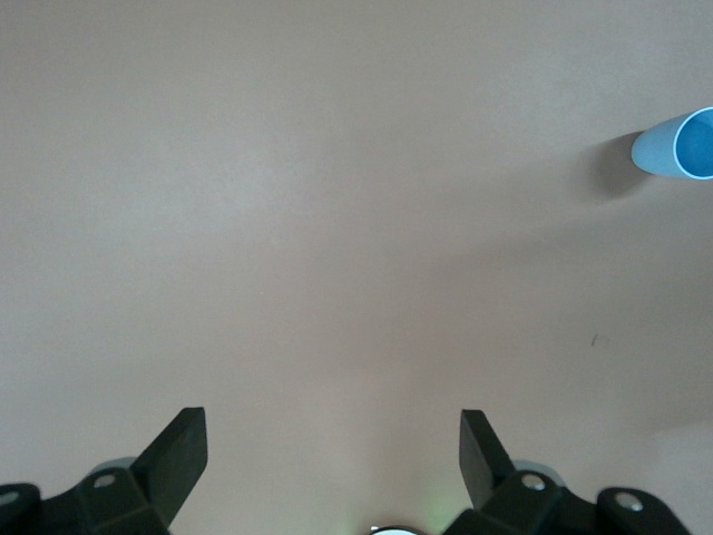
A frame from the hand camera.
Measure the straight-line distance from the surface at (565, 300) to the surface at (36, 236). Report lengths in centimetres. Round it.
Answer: 78
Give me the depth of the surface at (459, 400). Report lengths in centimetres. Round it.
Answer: 66
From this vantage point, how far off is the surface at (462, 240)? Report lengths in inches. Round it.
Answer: 24
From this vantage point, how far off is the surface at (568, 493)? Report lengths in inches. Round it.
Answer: 4
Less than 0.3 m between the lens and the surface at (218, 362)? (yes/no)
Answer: No.
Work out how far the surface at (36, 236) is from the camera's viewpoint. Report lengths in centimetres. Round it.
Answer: 63
